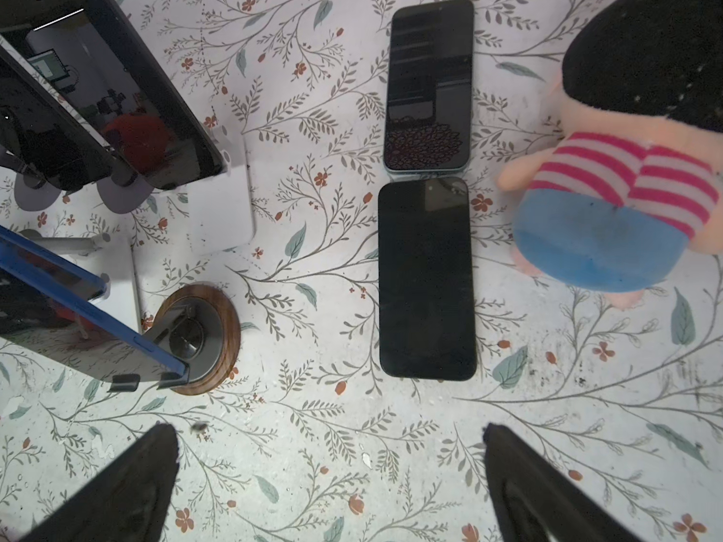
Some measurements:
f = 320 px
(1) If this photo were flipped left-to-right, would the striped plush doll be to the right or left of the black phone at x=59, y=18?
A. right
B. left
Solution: B.
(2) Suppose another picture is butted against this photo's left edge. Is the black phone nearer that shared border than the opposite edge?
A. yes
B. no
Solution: A.
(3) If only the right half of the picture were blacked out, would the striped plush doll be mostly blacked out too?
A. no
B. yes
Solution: B.
